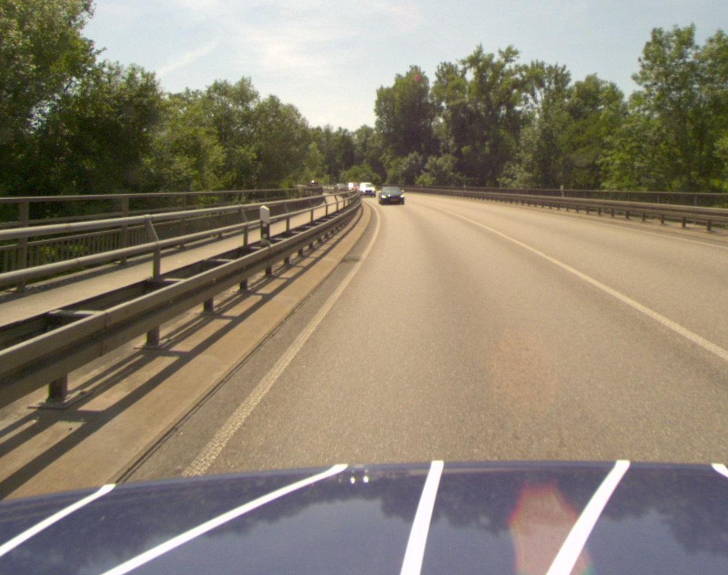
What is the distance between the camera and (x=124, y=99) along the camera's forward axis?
21185 mm

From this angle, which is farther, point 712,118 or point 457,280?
point 712,118

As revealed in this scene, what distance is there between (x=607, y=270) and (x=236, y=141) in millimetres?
52868

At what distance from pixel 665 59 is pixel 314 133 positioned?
38840 millimetres

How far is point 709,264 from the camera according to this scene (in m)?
9.66

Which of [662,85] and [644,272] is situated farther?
[662,85]

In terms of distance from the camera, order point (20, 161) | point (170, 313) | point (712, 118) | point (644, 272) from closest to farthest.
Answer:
point (170, 313)
point (644, 272)
point (20, 161)
point (712, 118)

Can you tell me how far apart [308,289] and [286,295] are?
21.2 inches

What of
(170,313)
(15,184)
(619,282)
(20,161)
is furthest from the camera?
(20,161)

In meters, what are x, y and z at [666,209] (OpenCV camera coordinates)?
(9.10, -2.28, 15.21)

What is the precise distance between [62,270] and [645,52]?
33.4 m

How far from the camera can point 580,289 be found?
8233mm

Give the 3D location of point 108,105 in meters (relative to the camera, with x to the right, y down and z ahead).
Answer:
(-9.21, -6.77, 20.65)

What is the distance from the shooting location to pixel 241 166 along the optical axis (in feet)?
173

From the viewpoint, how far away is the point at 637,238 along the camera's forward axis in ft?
46.5

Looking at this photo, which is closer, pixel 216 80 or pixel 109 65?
pixel 109 65

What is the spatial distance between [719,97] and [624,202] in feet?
38.8

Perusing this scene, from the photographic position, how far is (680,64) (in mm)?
28390

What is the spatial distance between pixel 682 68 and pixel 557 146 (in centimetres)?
3377

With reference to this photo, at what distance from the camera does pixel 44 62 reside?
20.0m

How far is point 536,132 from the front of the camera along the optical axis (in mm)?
61854

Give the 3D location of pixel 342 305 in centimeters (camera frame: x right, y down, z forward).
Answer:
(-24, 22, 806)

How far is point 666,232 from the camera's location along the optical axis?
590 inches
